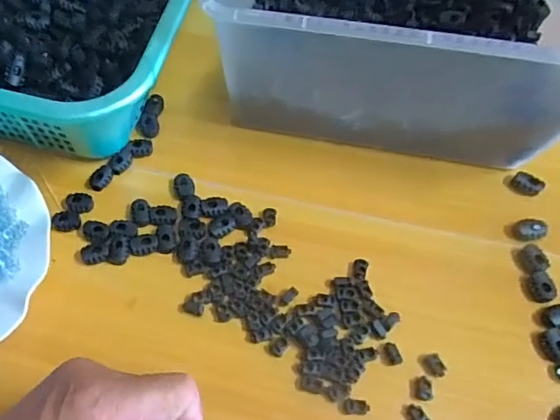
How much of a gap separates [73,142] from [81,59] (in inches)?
2.73

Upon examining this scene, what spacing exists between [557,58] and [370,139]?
0.480 ft

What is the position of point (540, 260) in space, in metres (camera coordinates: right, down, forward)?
(0.184, 0.038, 0.448)

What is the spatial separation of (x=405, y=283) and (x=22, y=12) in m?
0.383

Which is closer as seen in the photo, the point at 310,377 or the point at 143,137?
the point at 310,377

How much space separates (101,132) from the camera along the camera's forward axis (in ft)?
1.412

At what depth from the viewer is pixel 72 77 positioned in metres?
0.424

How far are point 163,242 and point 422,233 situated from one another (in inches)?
7.96

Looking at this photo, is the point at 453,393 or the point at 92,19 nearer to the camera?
the point at 453,393

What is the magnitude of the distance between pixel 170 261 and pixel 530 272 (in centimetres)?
26.5

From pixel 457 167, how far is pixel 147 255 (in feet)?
0.871

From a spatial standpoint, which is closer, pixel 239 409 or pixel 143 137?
pixel 239 409

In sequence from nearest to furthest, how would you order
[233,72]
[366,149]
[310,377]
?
[310,377] → [233,72] → [366,149]

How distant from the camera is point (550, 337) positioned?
42.1cm

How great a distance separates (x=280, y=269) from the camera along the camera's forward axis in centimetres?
42.6

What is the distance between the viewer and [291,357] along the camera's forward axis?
1.295ft

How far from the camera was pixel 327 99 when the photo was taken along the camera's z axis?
457 millimetres

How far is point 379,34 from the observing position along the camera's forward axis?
0.365 metres

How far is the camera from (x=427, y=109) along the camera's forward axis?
0.454 meters

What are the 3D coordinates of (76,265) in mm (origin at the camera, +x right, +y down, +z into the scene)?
(-159, 43, 411)

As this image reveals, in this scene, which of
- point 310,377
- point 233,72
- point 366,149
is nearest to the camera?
point 310,377

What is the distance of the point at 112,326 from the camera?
39.2cm

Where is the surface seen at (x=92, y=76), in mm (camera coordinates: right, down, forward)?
(-152, -108, 429)
